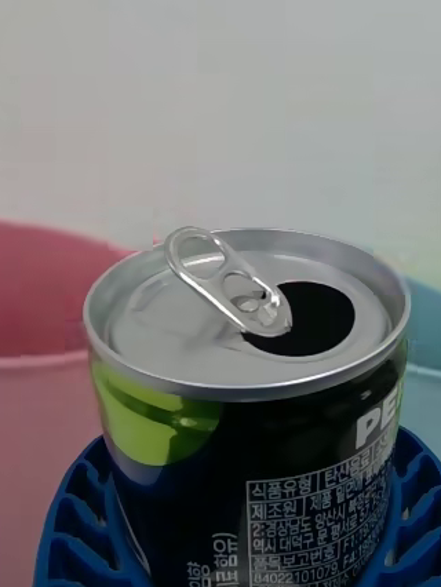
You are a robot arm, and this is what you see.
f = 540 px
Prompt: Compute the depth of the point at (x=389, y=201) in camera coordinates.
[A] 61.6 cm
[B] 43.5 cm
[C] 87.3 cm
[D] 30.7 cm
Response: B

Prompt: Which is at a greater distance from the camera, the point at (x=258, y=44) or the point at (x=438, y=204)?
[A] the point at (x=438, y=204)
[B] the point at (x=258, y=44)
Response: A

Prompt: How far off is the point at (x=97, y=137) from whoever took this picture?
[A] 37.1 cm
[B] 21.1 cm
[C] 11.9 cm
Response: A

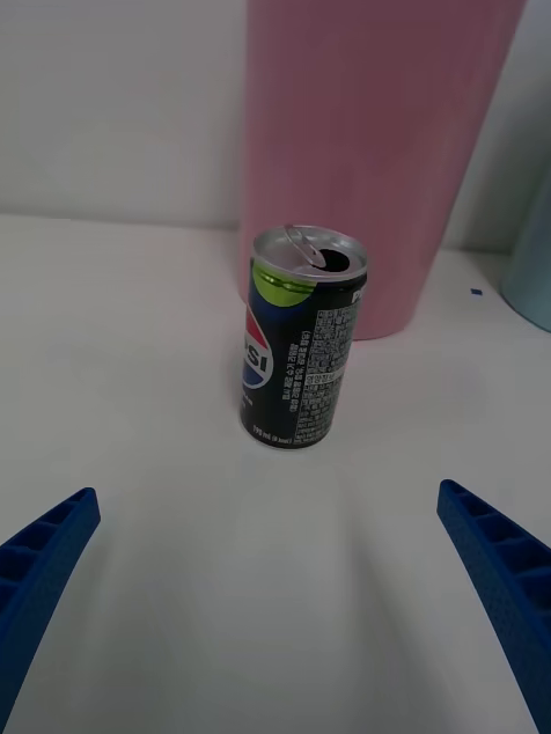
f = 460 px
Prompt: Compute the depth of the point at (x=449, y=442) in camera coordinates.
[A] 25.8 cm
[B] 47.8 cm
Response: A

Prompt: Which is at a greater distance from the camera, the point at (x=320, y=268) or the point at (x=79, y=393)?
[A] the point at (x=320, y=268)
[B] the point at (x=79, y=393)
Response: B

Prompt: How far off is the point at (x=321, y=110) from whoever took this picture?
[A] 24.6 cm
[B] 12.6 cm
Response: A

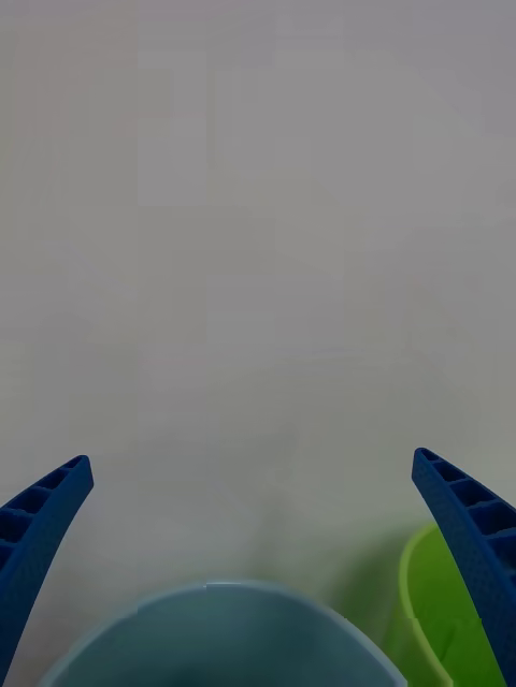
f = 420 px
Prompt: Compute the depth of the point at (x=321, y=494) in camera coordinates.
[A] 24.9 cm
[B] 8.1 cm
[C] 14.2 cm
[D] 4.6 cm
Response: A

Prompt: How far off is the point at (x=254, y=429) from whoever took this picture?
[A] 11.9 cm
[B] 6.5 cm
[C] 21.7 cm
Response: C

